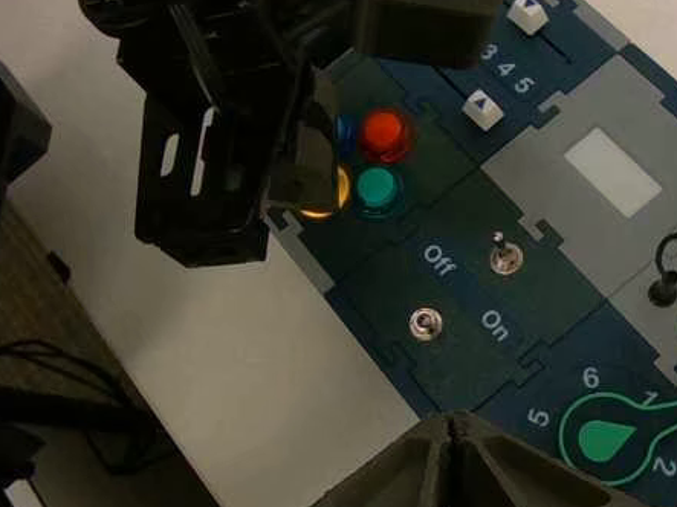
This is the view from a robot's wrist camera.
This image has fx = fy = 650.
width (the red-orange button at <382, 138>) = 0.027 metres
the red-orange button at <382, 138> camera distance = 0.357 metres
